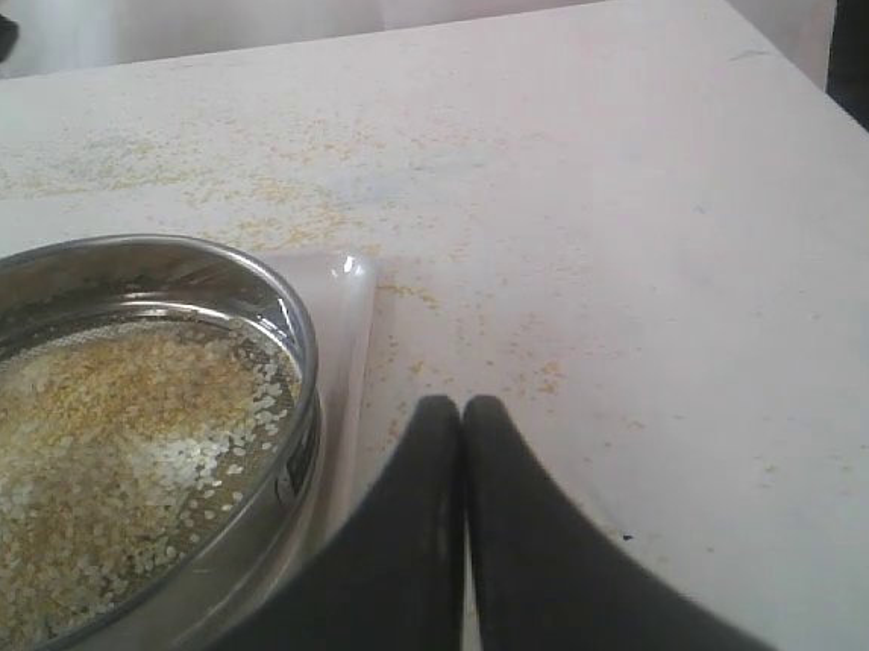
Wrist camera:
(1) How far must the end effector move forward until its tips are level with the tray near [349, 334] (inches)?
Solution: 9.0 inches.
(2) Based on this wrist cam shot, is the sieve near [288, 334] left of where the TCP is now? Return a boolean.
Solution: True
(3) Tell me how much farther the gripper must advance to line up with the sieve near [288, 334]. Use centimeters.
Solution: 20.0 centimeters.
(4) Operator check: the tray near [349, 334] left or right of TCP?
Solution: Left.
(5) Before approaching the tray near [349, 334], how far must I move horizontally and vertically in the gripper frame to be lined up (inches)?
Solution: 1.8 inches to the left, then 3.6 inches down.
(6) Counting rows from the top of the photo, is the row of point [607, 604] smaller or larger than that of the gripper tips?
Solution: Larger.
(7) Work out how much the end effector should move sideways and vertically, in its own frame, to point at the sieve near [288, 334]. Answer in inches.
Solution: 2.7 inches to the left, then 3.0 inches down.
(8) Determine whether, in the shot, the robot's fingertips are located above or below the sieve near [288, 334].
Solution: Below.
